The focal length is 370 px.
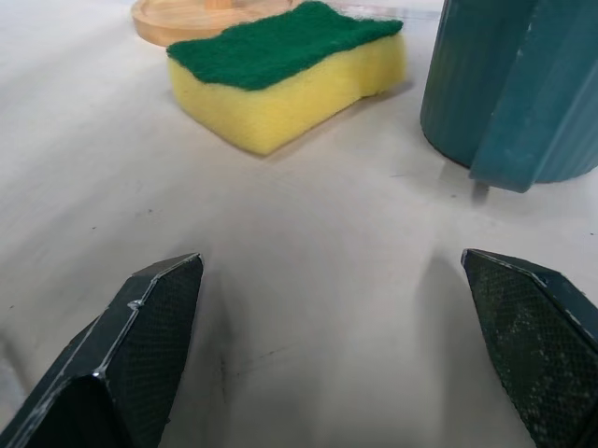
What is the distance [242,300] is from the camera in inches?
4.04

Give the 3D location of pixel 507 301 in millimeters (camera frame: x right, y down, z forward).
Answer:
(45, 17, 78)

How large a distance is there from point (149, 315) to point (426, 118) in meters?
0.129

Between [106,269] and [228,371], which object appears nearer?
[228,371]

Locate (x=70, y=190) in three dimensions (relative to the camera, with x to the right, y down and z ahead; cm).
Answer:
(-8.4, -1.2, 13.7)

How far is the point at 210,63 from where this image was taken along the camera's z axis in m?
0.153

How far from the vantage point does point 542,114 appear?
0.329 feet

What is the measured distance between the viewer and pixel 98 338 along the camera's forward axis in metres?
0.061

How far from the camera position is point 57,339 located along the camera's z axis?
9.5cm

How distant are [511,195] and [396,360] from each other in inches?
3.08

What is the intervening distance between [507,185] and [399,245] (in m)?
0.039

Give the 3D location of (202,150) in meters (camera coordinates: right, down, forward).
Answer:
(-0.039, -0.031, 0.155)

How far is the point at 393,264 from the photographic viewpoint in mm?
110

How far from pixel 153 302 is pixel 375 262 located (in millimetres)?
65

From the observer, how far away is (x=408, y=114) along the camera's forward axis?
171 millimetres

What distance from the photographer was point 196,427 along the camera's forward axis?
0.267ft

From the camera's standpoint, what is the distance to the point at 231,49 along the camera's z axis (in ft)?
0.533

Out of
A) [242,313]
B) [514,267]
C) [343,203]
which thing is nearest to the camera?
[514,267]

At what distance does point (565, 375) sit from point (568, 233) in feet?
0.233

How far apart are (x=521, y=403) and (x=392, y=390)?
1.01 inches

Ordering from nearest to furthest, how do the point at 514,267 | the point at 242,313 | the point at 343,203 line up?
the point at 514,267 → the point at 242,313 → the point at 343,203

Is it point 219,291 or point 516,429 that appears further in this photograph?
point 219,291
